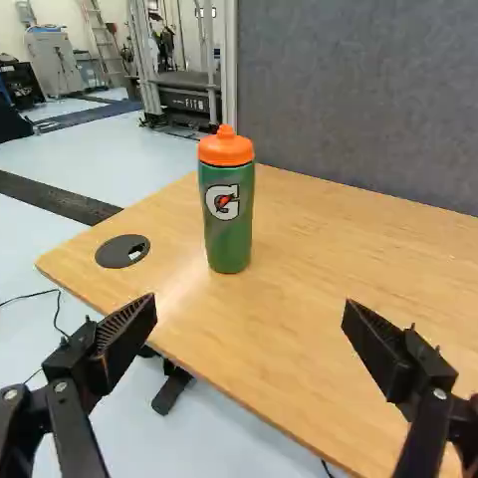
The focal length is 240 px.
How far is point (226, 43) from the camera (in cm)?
61.4
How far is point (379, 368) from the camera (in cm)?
13.1
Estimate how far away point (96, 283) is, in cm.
37.7
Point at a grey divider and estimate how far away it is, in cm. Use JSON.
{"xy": [399, 99], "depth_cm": 52.5}
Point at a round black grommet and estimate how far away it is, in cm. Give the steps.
Position in the image: (122, 251)
Opposite edges: (96, 251), (148, 251)
Apparent span = 148 - 96 = 52 px
Actual span ≈ 9.4 cm
Distance from the camera = focal length × actual span / apparent span = 240 × 9.4 / 52 = 43.4 cm
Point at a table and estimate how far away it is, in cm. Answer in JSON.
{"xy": [351, 239], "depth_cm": 48.0}
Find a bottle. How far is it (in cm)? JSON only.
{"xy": [227, 214], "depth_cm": 31.8}
